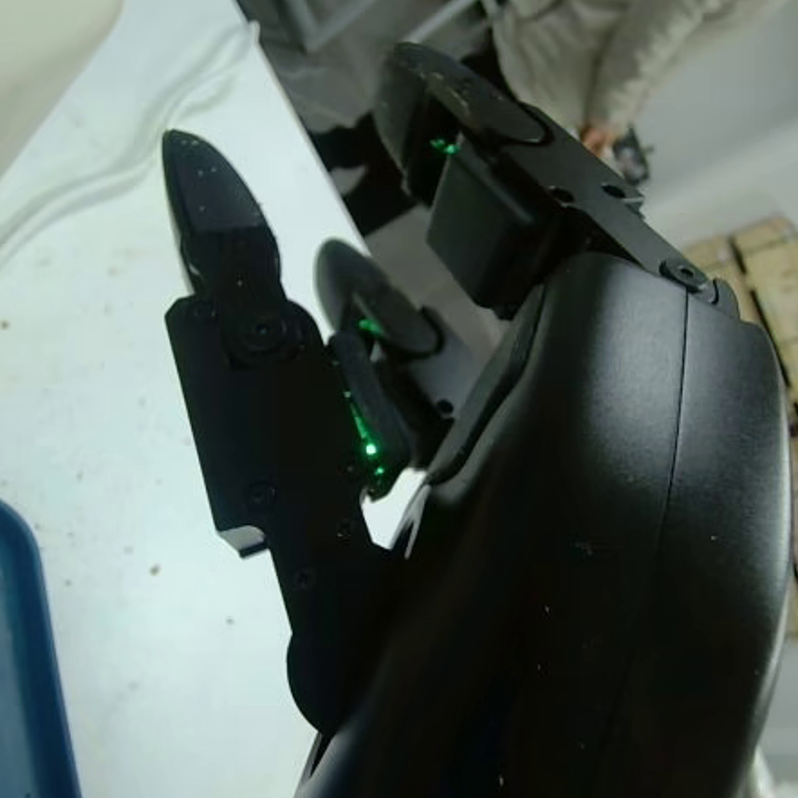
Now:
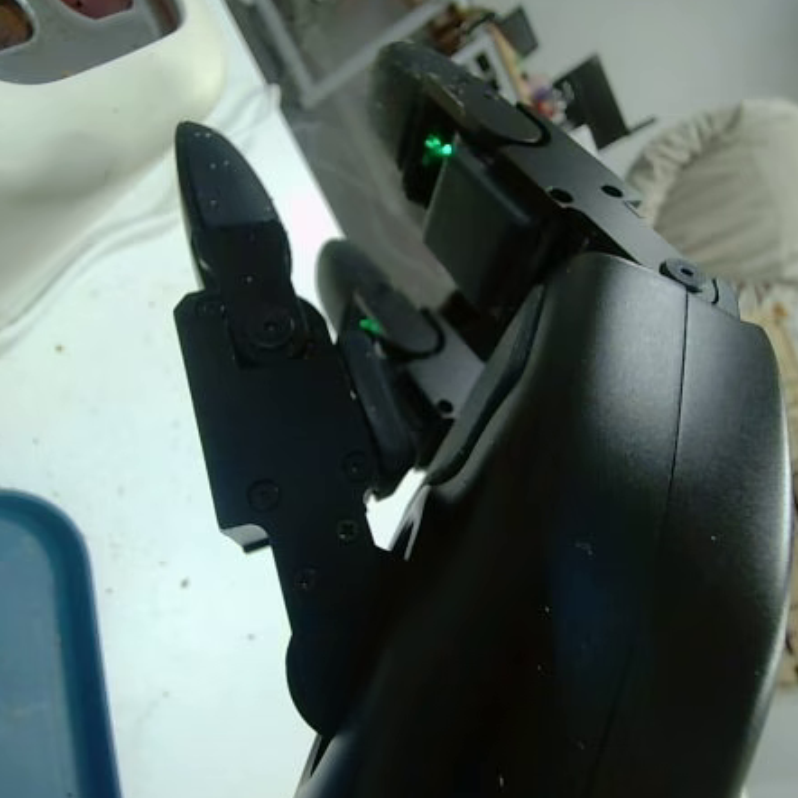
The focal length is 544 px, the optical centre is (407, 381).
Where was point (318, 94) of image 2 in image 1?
[323, 36]
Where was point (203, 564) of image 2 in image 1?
[175, 549]
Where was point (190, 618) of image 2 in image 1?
[161, 606]
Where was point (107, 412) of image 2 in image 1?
[62, 392]
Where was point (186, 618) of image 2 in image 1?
[157, 606]
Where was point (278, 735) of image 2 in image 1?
[261, 720]
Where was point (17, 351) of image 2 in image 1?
out of view
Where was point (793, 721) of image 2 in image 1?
out of view
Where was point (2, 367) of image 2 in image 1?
out of view
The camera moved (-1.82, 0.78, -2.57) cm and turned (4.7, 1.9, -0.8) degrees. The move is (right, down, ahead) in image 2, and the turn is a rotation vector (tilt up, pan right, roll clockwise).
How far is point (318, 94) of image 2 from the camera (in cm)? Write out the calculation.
Same point in image 1: (323, 36)
Lens distortion: small
With the camera's turn undone = (323, 36) rotated by (-4.7, -1.9, 0.8) degrees = (313, 93)
Shift in x = 313 - 318 = -5 px, too small to triangulate
Depth ≈ 226.9 cm
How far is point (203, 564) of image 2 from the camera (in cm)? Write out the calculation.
Same point in image 1: (175, 549)
Lens distortion: small
With the camera's turn undone = (175, 549) rotated by (-4.7, -1.9, 0.8) degrees = (143, 599)
Shift in x = 143 - 203 = -60 px
Pixels from centre = 143 - 407 = -264 px
Depth = (focal length × move right - pixels from centre × move ahead) / shift = (544 × (-1.82) - (-264) × (-2.57)) / (-60) = (-990.08 - 678.48) / (-60) = -1668.56 / (-60) = 27.8 cm
